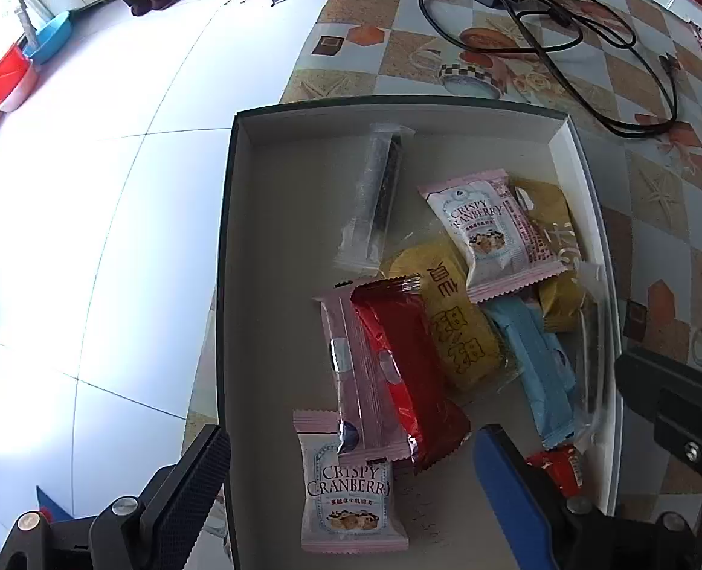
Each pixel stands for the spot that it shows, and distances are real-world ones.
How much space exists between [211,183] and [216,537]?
88.5 cm

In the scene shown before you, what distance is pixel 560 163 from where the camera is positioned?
21.6cm

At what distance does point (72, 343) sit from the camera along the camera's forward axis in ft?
2.778

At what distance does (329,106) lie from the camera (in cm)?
21.1

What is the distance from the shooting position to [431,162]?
22.7 cm

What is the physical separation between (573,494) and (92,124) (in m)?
1.576

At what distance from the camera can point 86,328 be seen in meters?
0.853

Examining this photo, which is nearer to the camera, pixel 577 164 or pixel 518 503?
pixel 518 503

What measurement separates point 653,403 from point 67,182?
146.9cm

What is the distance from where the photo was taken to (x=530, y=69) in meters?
0.250

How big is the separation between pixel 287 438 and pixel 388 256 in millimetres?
118

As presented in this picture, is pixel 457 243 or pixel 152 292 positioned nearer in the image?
pixel 457 243

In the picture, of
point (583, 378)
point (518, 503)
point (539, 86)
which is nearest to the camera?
point (518, 503)

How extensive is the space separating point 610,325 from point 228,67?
48.87 inches

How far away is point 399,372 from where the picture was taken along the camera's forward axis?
0.540 ft

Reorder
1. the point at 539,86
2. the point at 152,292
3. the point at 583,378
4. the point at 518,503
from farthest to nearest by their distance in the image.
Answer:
the point at 152,292, the point at 539,86, the point at 583,378, the point at 518,503

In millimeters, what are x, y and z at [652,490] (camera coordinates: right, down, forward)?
(219, 139, 169)

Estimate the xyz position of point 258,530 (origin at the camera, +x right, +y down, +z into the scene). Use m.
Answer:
(-0.056, 0.144, 0.181)

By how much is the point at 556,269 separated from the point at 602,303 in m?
0.033

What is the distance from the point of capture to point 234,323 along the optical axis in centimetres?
19.8

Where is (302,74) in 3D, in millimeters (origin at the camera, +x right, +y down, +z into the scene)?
(-38, -168, 260)

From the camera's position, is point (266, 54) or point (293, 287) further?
point (266, 54)

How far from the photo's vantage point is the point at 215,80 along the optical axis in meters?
1.004
